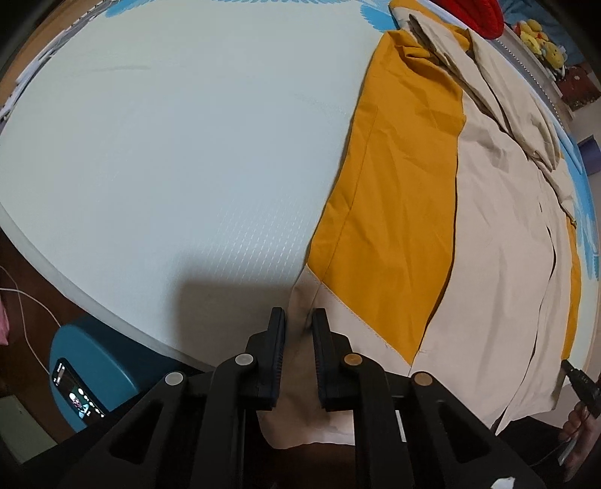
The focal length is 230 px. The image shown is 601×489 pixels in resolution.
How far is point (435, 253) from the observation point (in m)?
0.158

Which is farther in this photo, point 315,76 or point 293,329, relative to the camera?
point 315,76

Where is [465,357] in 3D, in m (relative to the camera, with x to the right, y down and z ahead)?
(0.152, 0.093, 0.156)

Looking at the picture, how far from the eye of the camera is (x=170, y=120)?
0.145 m

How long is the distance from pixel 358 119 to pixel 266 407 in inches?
7.89

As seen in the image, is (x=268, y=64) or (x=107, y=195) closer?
(x=107, y=195)

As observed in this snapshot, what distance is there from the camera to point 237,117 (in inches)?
6.03

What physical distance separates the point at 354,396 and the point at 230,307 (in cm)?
9.7

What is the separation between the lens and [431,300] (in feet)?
0.507

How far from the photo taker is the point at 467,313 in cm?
16.2

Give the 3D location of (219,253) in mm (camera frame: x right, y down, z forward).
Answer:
(-50, -1, 141)

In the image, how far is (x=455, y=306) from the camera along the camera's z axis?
0.527 feet

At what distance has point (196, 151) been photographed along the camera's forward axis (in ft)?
0.477

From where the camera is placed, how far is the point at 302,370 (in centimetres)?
12.5

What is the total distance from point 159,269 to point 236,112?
0.430ft

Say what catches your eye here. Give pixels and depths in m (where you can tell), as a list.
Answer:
- phone [77, 392]
- blue stool [98, 360]
- bed [169, 151]: 0.142 m
- jacket [468, 225]: 0.169 m

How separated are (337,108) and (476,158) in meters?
0.160
